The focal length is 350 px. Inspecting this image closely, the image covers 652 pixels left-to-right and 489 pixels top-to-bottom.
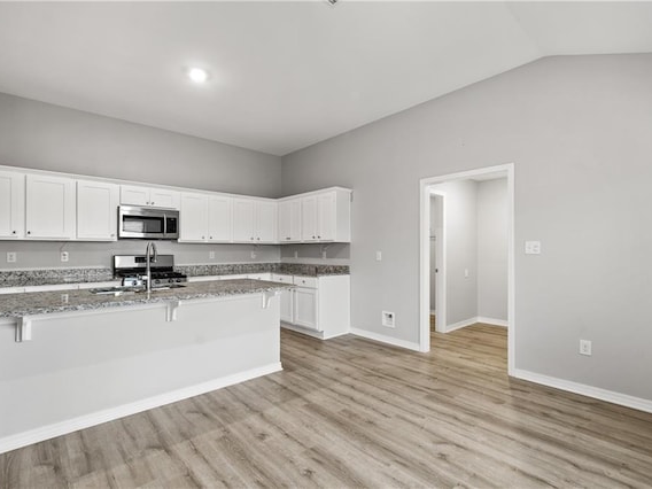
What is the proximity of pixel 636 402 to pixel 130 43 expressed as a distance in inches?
202

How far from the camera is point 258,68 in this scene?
3.45 metres

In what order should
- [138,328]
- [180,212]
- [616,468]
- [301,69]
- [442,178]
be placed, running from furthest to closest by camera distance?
[180,212] > [442,178] > [301,69] > [138,328] > [616,468]

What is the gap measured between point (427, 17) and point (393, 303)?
126 inches

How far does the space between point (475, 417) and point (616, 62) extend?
3112 mm

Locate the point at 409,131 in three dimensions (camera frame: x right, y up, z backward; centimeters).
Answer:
(106, 144, -448)

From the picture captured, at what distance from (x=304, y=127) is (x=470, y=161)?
244 cm

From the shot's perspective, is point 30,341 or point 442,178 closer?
point 30,341

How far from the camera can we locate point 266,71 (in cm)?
352

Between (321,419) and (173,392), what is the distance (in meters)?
1.27

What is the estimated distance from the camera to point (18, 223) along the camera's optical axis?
375cm

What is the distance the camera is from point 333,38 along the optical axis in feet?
9.76

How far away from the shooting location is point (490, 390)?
10.4 feet

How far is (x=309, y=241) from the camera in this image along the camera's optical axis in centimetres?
549

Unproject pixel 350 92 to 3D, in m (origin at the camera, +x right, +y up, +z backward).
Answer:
(0.28, 1.75, -4.02)

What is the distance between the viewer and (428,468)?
2048mm

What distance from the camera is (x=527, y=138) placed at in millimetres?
3437

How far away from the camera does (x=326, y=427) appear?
2.50 meters

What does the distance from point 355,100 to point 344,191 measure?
53.0 inches

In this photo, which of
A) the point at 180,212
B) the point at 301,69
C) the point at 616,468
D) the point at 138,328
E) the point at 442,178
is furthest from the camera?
the point at 180,212

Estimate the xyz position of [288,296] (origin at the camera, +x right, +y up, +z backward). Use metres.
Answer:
(-0.58, -0.80, -5.35)

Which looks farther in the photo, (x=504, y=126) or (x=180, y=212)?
(x=180, y=212)

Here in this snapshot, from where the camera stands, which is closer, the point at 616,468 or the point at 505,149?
the point at 616,468
